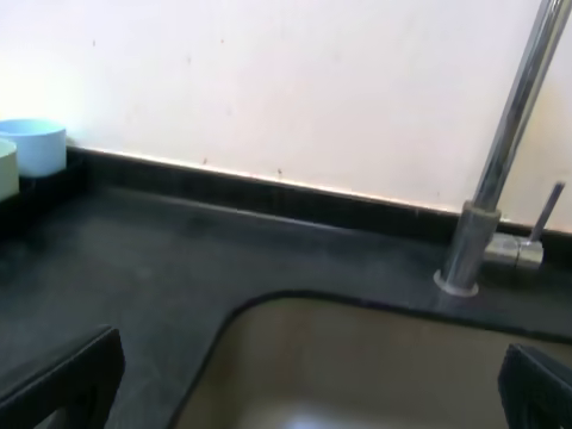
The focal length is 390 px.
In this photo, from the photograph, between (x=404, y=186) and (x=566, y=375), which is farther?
(x=404, y=186)

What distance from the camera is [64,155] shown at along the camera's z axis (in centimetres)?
51.9

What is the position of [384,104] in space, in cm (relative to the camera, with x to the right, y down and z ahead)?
(12.0, -13.4, 46.9)

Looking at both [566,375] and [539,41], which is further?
[539,41]

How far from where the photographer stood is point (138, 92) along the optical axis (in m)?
0.521

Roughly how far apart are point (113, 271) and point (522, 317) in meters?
0.411

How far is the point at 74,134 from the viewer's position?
0.561m

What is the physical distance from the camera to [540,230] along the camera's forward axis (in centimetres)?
38.8

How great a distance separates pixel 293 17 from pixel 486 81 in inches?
9.26

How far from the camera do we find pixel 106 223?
1.545ft

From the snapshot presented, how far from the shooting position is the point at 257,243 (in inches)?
18.18

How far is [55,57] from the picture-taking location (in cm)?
52.3

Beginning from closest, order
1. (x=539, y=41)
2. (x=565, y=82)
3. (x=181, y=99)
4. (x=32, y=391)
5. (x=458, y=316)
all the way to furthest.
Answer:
(x=32, y=391)
(x=539, y=41)
(x=458, y=316)
(x=565, y=82)
(x=181, y=99)

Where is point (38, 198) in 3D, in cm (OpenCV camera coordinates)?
(-28.2, -1.8, 46.4)

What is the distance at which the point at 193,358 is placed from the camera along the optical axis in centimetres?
30.0

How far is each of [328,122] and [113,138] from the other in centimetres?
29.7

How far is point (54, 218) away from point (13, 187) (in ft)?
0.182
